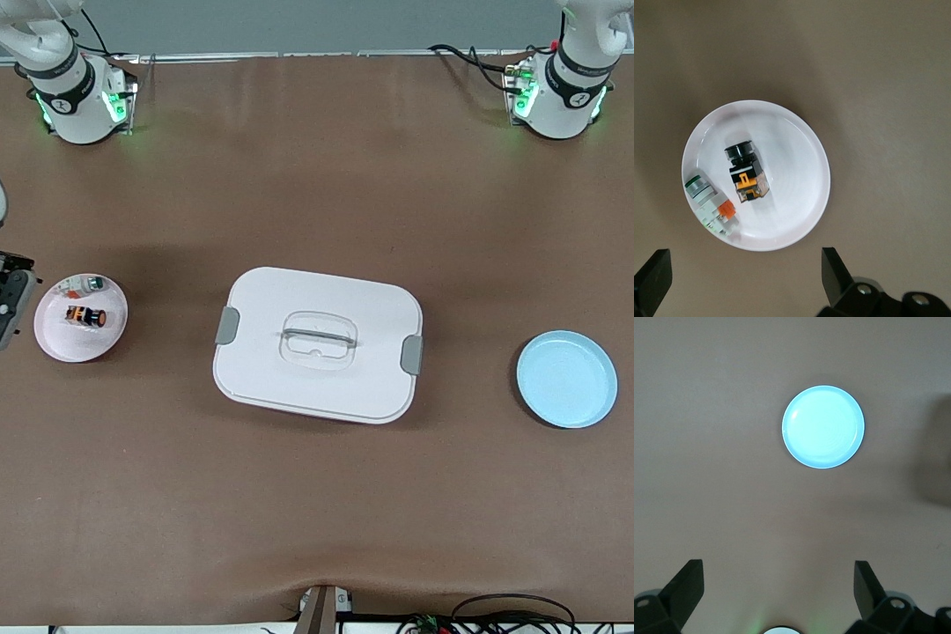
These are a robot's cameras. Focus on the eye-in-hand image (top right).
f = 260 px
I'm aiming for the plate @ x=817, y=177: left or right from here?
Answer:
right
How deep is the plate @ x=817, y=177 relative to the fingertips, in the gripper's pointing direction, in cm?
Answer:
approximately 13.4 centimetres
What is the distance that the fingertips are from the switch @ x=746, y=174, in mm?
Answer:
approximately 130 millimetres
